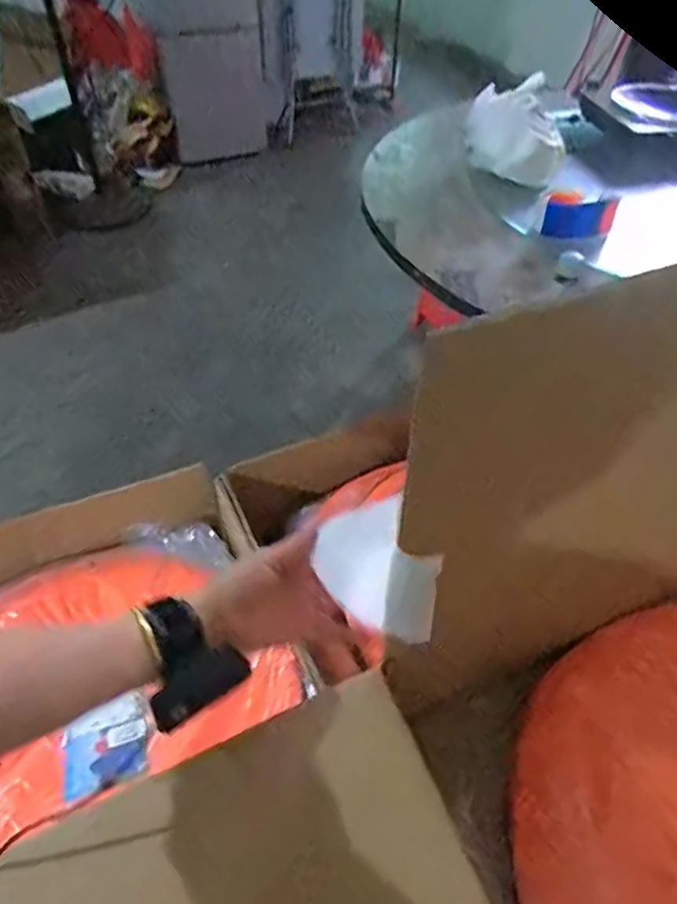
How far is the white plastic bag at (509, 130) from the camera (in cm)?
139.9
